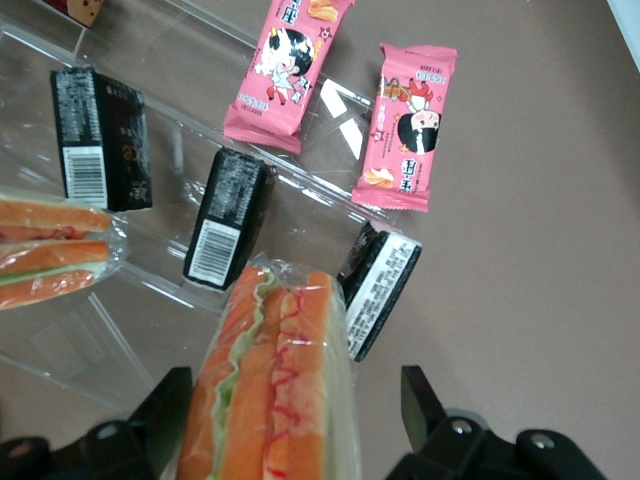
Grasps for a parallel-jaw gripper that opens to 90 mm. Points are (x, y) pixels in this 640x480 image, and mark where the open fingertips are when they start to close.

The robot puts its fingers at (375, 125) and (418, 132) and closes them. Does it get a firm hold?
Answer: No

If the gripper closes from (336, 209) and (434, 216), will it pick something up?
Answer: No

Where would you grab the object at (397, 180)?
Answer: [[352, 121], [440, 137]]

